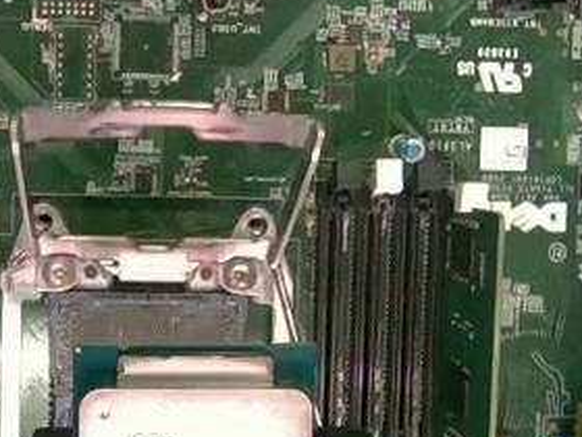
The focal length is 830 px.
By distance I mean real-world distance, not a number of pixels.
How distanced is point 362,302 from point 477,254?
3.4cm

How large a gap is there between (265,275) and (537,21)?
0.102 m

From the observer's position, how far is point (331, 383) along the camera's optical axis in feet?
0.754

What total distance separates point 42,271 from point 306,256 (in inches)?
2.76

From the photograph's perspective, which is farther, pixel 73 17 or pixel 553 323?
pixel 553 323

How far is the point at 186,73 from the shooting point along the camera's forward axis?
0.707 ft

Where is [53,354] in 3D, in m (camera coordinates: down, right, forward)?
(0.036, -0.062, 0.211)

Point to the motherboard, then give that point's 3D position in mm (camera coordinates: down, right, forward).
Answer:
(107,28), at (-50, -48, 210)

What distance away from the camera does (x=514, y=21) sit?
0.765ft

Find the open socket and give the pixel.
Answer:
(163, 333)

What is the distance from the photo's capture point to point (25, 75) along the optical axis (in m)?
0.206

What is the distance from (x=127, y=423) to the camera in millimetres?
151

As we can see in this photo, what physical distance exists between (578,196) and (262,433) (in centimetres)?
12.9

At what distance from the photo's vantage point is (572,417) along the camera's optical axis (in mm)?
250

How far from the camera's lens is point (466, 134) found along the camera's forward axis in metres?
0.234

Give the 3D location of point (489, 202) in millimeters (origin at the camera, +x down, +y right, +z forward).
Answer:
(-5, 53, 237)

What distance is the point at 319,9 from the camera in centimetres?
22.1
